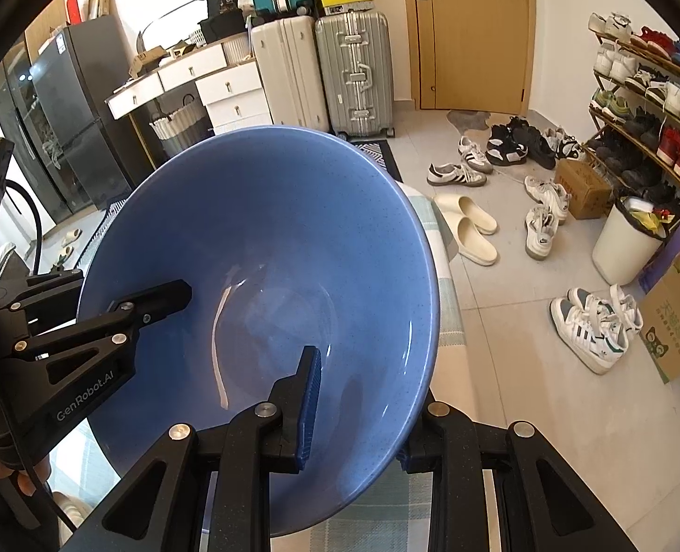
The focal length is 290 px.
Depth estimate for the spot at [349, 105], please. Round it.
1.6 m
Distance to the spot at [411, 119] exceeds distance to the spot at [567, 206] by how much? Round it.
1.0 m
Please determine whether the spot at [168, 270] is closer to the camera than the spot at [460, 269].
yes
Which has the lower depth value, the spot at [368, 54] or the spot at [118, 160]?
the spot at [368, 54]
